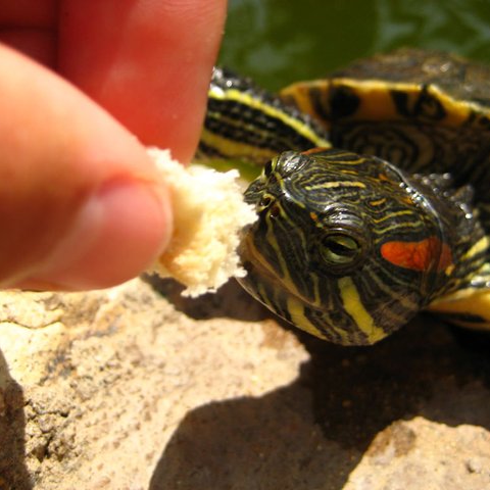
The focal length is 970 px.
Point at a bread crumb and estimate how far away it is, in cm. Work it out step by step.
Position in the image: (202, 225)
Endpoints: (197, 165), (207, 292)
Size in pixels = √((207 - 197)² + (292 - 165)²) = 127 px
Actual size ≈ 1.8 cm
Distance from the camera = focal length × actual size / size in pixels = 970 × 1.8 / 127 = 13.7 cm
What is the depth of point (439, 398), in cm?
17.8
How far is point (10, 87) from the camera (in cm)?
10.7
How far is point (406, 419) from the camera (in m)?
0.17
